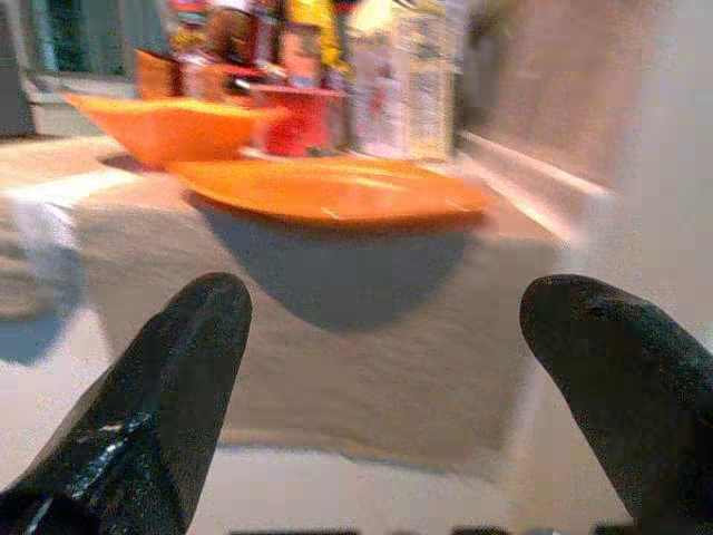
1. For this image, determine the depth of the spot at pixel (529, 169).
The spot at pixel (529, 169) sits about 40.7 cm away.
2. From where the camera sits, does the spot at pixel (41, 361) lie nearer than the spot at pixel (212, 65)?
yes
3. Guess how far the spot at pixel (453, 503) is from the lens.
Roughly 36.5 cm.
